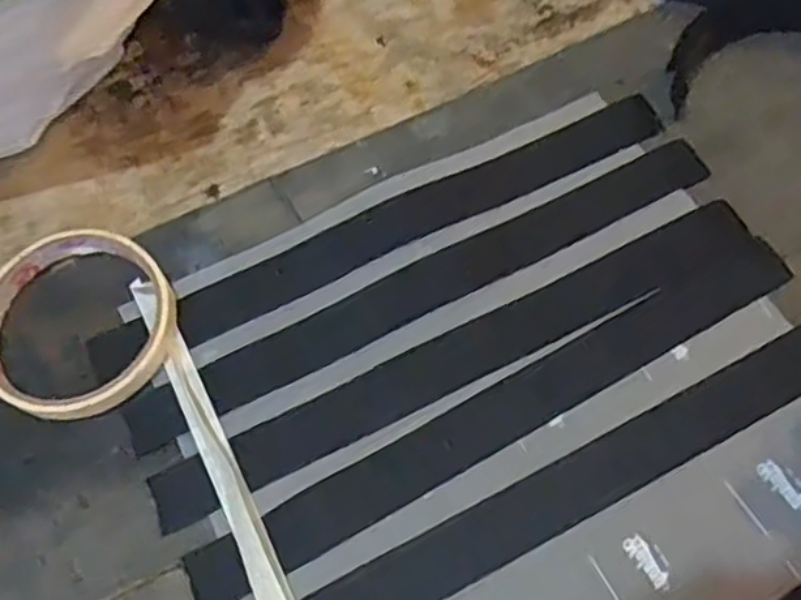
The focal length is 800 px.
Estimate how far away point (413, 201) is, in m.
0.37
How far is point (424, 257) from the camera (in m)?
0.36
